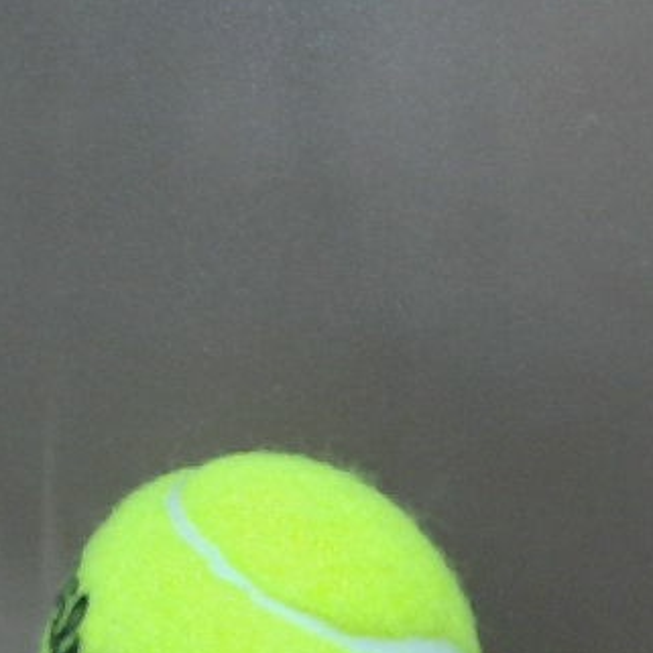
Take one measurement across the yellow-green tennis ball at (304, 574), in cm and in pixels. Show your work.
True size ~ 5.9 cm
Opposite edges: (74, 574), (452, 574)
Size in the image = 452 - 74 = 378 px
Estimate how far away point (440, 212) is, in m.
0.20
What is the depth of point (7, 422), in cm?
19.3
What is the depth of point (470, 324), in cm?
19.6
